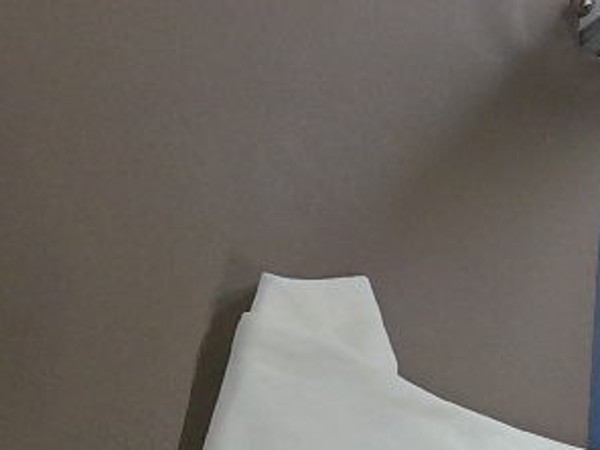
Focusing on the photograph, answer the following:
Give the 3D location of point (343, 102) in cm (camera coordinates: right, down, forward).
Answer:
(1.7, -4.8, 37.1)

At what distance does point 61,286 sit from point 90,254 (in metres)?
0.014

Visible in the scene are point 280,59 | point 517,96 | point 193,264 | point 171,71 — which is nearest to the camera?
point 193,264

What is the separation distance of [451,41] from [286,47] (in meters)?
0.086

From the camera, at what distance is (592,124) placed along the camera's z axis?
0.441 meters

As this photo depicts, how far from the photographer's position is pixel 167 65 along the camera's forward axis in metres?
0.337

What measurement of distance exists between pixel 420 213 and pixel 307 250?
57mm

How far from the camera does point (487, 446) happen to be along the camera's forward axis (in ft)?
1.125

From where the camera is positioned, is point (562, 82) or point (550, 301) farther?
point (562, 82)

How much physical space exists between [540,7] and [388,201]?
0.503 feet

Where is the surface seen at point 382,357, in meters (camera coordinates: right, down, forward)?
(0.029, 0.048, 0.335)

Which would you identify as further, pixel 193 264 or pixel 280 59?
pixel 280 59

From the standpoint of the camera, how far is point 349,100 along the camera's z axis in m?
0.373

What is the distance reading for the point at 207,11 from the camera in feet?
1.165

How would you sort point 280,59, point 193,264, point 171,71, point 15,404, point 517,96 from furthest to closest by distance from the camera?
point 517,96
point 280,59
point 171,71
point 193,264
point 15,404

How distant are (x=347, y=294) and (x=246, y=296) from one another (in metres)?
0.041

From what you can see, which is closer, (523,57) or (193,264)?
(193,264)

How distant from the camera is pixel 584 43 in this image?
1.482 ft

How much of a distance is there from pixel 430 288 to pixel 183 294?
0.334 feet

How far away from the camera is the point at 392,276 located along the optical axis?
35.1 centimetres

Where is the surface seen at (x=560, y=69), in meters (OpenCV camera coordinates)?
(0.122, -0.073, 0.443)

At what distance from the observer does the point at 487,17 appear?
43.2 cm

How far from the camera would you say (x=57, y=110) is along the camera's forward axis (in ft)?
1.015
